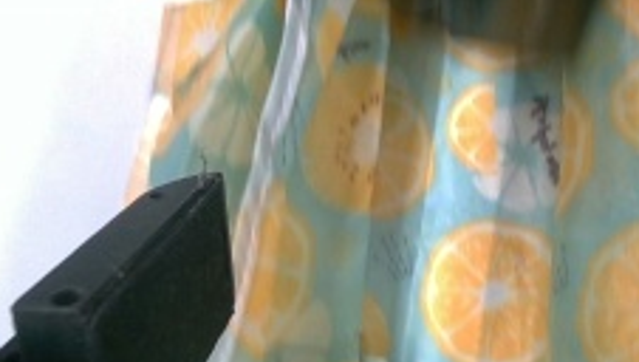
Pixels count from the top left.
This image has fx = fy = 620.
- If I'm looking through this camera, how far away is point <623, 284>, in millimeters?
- About 155 mm
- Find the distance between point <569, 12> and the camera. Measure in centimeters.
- About 19.1 cm
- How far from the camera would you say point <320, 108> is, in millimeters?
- About 189 mm
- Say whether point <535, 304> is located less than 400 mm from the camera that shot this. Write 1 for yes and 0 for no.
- 1
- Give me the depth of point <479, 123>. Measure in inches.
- About 8.7 in
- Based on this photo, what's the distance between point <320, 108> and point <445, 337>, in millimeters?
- About 91 mm
